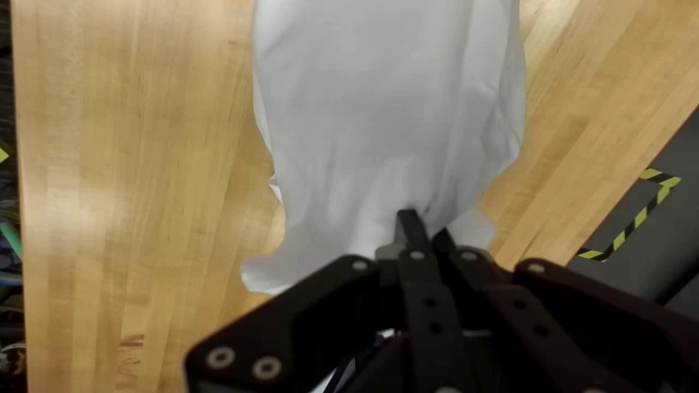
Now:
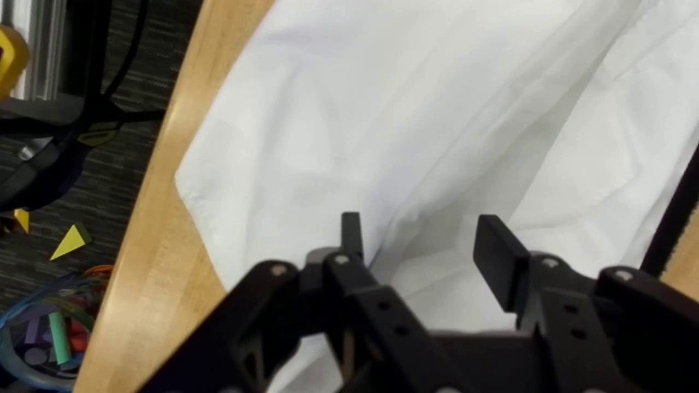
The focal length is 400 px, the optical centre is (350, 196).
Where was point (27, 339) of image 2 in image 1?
out of view
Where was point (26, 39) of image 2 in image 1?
out of view
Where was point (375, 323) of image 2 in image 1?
on the gripper
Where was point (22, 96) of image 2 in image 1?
out of view
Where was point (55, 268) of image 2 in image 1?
out of view
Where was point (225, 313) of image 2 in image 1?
on the gripper
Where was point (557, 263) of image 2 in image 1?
on the gripper
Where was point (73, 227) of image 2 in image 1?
out of view
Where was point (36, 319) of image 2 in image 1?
out of view
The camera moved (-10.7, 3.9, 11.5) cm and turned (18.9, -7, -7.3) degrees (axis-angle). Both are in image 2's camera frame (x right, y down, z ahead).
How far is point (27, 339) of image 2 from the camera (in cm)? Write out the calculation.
Match in image 1: out of view, so can't triangulate
Estimated depth ≈ 120.6 cm
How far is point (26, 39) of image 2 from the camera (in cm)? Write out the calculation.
Match in image 1: out of view, so can't triangulate
Estimated depth ≈ 22.3 cm
